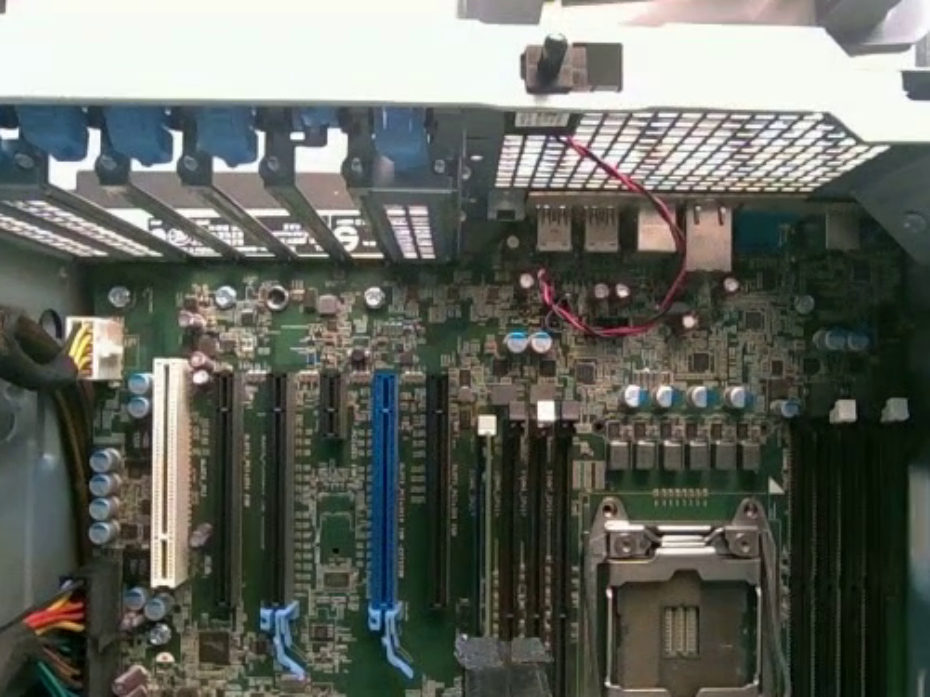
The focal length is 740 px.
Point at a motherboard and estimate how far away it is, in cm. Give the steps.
Location: (376, 463)
Endpoints: (107, 520), (795, 468)
Apparent size = √((795 − 107)² + (520 − 468)²) = 690 px
Real size ≈ 27.4 cm
Distance = focal length × real size ÷ apparent size = 740 × 27.4 ÷ 690 = 29.4 cm
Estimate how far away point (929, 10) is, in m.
0.31
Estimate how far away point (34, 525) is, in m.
0.26
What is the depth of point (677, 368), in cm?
29.3
